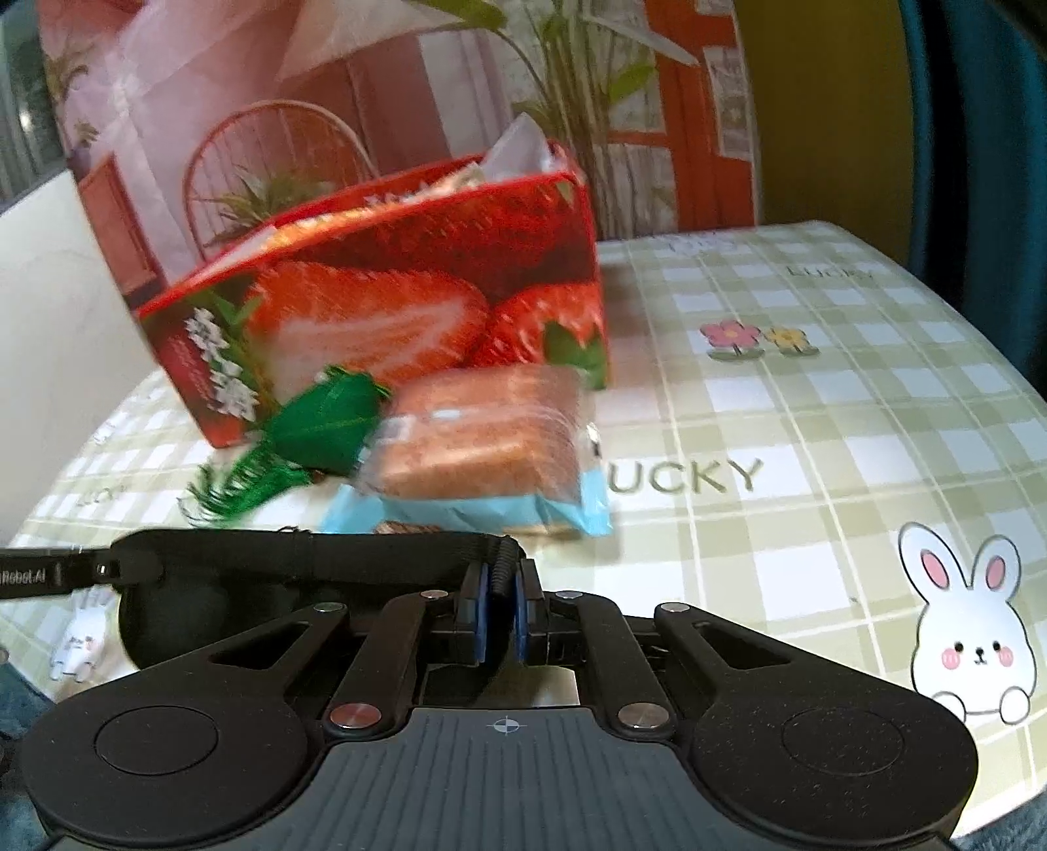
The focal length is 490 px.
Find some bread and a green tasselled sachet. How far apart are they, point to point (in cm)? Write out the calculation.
Bread: pixel (496, 429), depth ~ 21.2 cm
Green tasselled sachet: pixel (318, 433), depth ~ 25.3 cm
Gap across the image ~ 9.7 cm
Depth gap = 25.3 - 21.2 = 4.1 cm
Total distance = sqrt(gap across the image**2 + depth gap**2) = sqrt(9.7**2 + 4.1**2) = 10.5 cm
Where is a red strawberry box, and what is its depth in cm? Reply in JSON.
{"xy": [398, 279], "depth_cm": 24.4}
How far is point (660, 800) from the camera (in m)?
0.042
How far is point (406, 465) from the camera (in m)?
0.210
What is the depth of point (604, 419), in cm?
26.4
